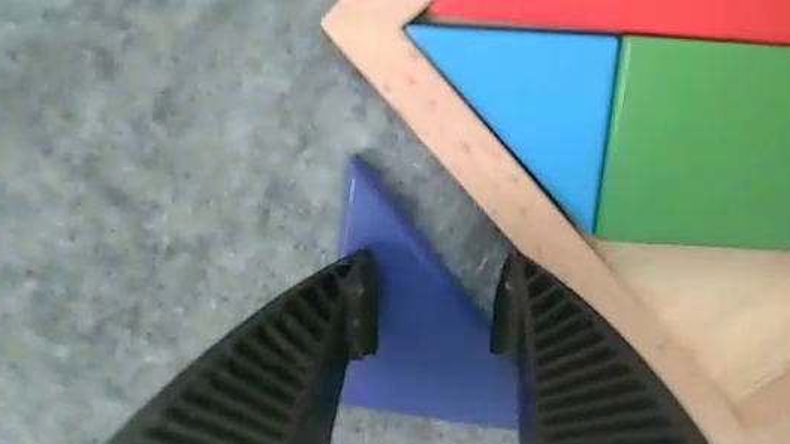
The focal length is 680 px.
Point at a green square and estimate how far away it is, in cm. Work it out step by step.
Location: (720, 126)
Opposite edges: (715, 244), (729, 43)
Apparent span = sqrt((729 - 715)^2 + (244 - 43)^2) = 201 px
Actual span ≈ 3.5 cm
Distance = focal length * actual span / apparent span = 680 * 3.5 / 201 = 11.8 cm
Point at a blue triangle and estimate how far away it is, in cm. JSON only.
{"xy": [434, 368], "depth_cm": 13.4}
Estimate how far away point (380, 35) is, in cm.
11.3
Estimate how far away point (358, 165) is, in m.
0.125
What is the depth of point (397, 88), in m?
0.116
